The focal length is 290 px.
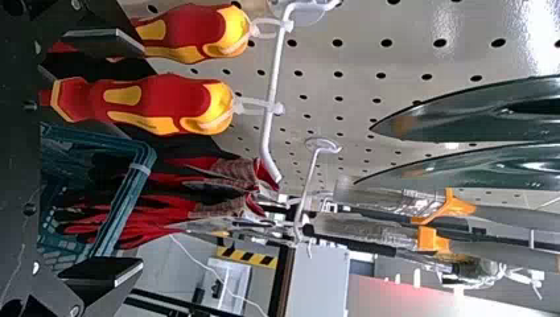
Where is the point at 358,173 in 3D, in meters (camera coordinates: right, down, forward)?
(0.099, 0.020, 0.360)

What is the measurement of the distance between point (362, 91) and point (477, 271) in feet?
0.964

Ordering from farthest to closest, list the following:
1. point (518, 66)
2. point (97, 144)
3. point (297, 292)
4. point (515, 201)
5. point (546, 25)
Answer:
point (297, 292) > point (515, 201) > point (97, 144) > point (518, 66) > point (546, 25)

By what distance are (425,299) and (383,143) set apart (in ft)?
10.680

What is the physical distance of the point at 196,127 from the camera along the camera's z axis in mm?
141

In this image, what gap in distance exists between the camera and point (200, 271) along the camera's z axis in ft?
9.708

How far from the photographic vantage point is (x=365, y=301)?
292.2cm

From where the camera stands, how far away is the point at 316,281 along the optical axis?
1.156 meters

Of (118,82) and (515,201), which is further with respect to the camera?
(515,201)

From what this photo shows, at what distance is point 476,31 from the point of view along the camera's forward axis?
151mm

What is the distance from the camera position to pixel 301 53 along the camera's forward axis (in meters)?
0.192

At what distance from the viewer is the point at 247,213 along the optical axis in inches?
10.51

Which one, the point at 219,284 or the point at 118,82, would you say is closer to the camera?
the point at 118,82

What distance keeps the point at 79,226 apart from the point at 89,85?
0.223m

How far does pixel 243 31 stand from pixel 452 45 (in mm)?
119

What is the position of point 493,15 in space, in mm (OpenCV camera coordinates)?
(107, -71, 142)

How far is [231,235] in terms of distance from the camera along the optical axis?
0.463 meters

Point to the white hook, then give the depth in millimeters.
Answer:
(267, 124), 130 millimeters
